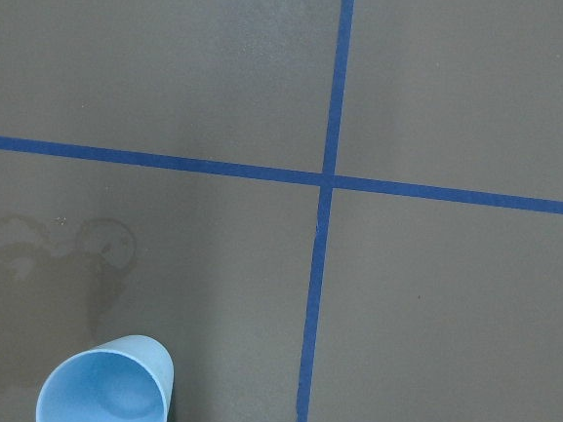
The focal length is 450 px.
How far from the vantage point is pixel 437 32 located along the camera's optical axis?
1.202 ft

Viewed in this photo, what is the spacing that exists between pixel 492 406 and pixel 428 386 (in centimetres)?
5.5

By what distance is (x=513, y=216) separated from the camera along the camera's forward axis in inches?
14.46

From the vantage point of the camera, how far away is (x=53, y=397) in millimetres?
275

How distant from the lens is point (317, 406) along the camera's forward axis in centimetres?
35.3

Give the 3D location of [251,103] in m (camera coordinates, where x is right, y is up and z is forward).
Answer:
(-0.024, 0.085, 0.355)

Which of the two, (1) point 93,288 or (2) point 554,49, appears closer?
(1) point 93,288

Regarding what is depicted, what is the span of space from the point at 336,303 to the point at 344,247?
45 millimetres

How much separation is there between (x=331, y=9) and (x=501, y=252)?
0.781 feet

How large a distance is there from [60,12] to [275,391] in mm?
341

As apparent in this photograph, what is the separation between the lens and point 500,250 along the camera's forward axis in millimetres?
366

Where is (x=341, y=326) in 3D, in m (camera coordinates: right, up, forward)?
(0.047, -0.091, 0.356)

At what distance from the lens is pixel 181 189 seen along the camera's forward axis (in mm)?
350

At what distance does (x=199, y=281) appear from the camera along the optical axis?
13.74 inches

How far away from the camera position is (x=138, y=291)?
1.134 ft

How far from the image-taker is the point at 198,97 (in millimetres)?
352

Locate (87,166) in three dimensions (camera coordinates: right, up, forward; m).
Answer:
(-0.150, 0.035, 0.345)

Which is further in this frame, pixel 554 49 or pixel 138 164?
pixel 554 49

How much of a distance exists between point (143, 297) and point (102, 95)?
16.1cm

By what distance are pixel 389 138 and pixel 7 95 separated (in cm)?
30.0
